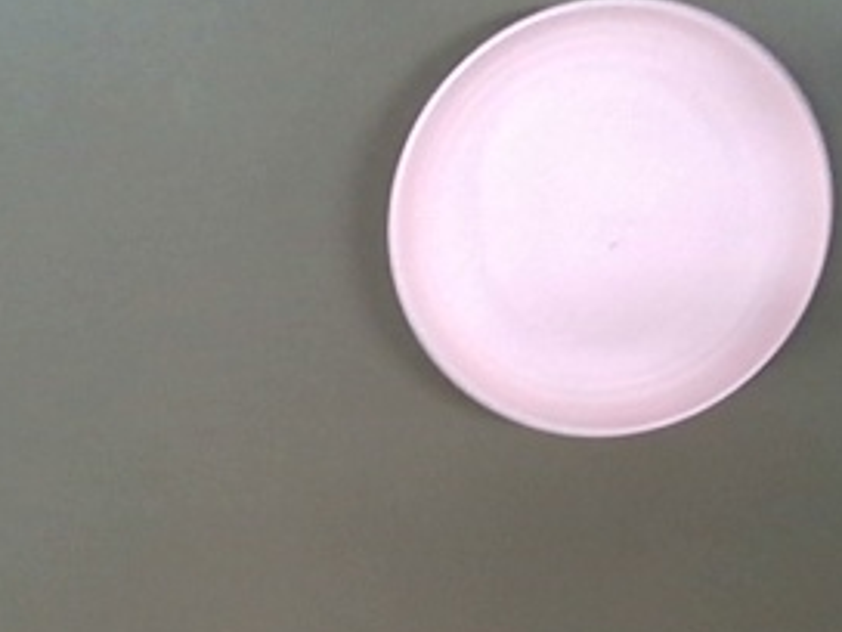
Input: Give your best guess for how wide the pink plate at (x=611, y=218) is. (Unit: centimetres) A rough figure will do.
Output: 20 cm
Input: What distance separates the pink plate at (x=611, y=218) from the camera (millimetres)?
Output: 556 mm
